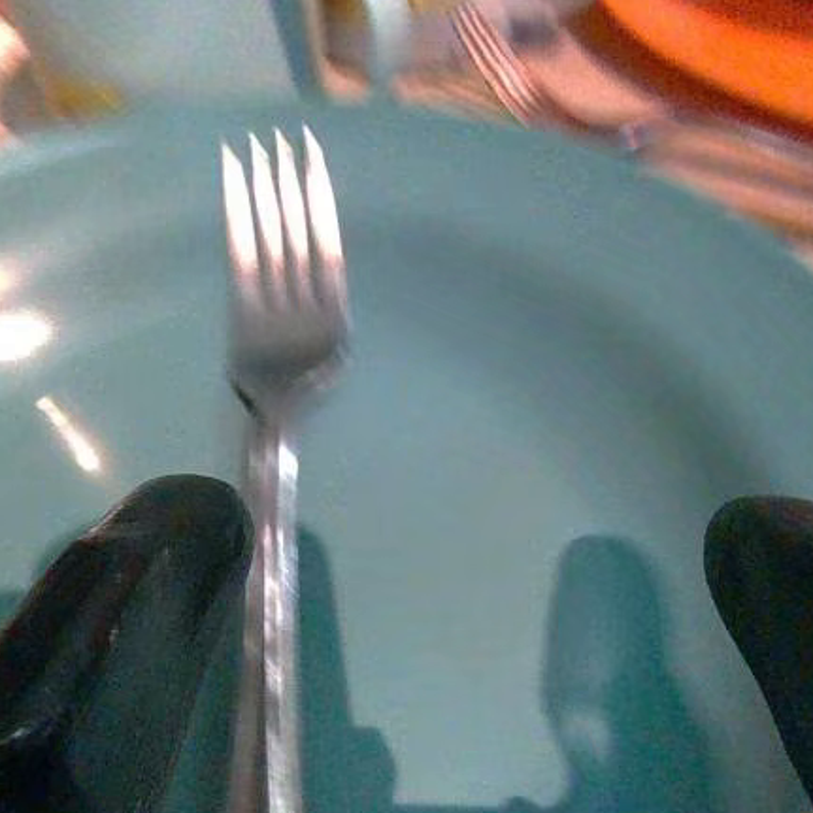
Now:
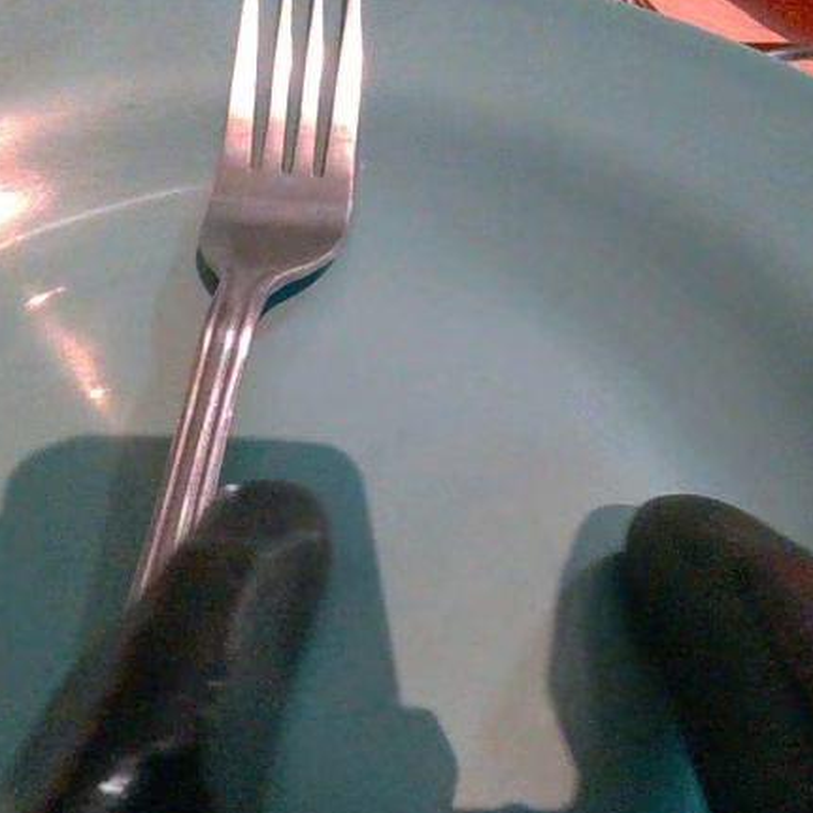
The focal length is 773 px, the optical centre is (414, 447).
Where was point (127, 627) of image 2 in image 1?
on the gripper
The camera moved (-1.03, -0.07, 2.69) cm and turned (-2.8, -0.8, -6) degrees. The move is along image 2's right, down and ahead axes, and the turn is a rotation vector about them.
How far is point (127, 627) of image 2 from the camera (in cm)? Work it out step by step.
In image 1: it moves with the camera, so can't triangulate
Estimated depth ≈ 6.9 cm
